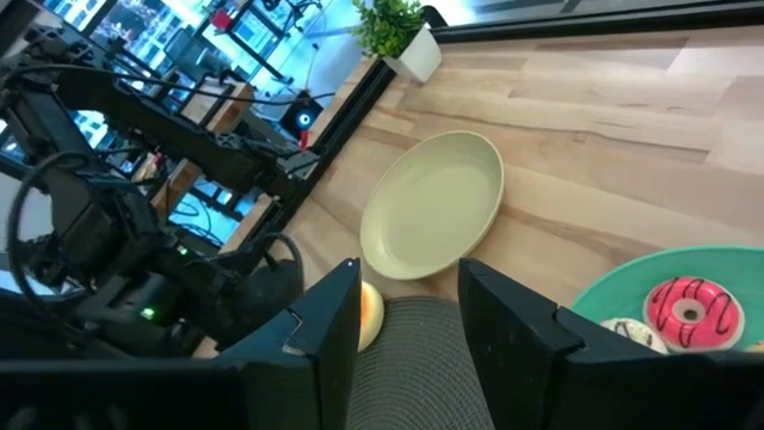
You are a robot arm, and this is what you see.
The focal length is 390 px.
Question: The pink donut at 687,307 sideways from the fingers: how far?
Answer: It comes to 18.1 cm to the right.

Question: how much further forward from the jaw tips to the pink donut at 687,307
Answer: About 10.8 cm.

